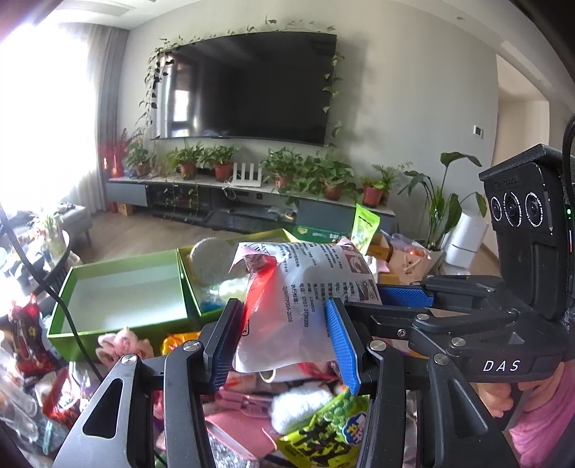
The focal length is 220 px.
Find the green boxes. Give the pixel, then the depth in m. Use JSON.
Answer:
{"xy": [121, 288], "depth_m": 0.383}

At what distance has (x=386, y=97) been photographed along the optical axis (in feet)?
4.078

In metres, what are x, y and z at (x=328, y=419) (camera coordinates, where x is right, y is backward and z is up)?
(0.045, -0.182, -0.187)

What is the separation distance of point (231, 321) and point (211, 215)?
5.470ft

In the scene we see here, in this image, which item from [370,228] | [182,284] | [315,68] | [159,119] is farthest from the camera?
[159,119]

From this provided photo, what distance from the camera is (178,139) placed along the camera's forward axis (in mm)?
1656

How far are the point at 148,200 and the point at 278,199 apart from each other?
1208 millimetres

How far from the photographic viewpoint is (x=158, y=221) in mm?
1823

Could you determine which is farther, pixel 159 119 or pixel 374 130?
pixel 159 119

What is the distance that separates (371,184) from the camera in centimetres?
138.4

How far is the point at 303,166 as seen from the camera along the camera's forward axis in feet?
4.678

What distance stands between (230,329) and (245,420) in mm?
188

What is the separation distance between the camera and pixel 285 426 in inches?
7.07

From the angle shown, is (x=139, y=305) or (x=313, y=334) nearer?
(x=313, y=334)

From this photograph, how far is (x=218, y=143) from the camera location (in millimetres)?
1614

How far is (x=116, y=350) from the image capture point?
21.2cm

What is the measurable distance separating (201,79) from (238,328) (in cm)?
200.8

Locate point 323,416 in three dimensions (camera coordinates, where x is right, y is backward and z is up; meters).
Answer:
(0.040, -0.186, -0.184)
